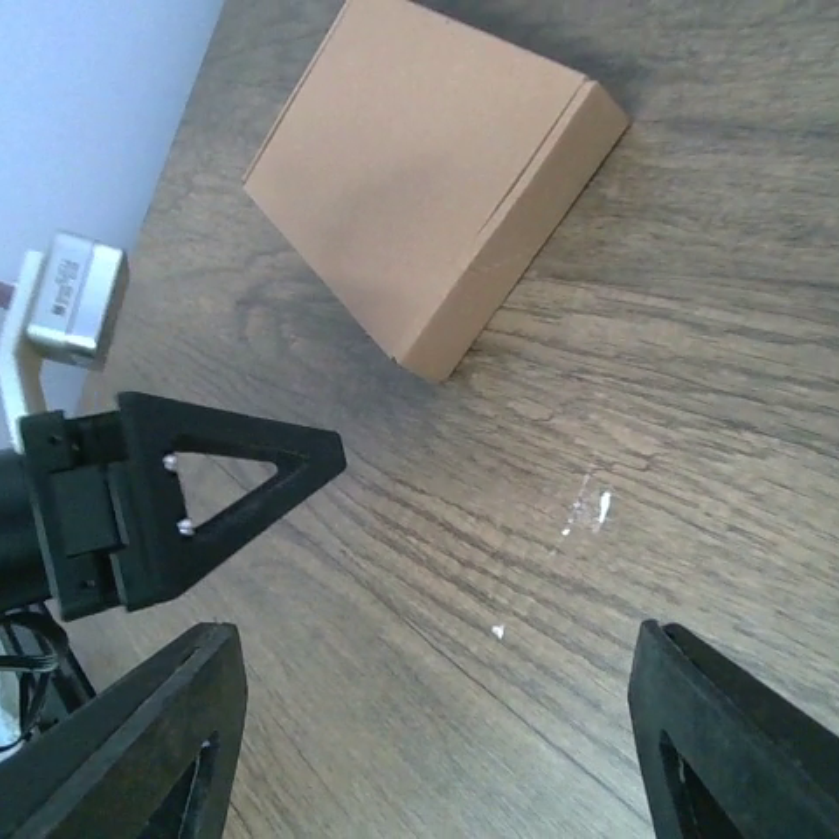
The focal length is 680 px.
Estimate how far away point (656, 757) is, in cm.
9.0
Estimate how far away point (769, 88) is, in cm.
23.5
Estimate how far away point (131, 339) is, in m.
0.55
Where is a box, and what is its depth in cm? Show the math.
Position in the image: (432, 149)
Endpoints: (330, 285), (503, 41)
Span in pixels = sqrt((503 - 330)**2 + (285 - 41)**2) = 299 px
Physical span ~ 13.0 cm
Depth = focal length * physical span / span in pixels = 680 * 13.0 / 299 = 29.6 cm
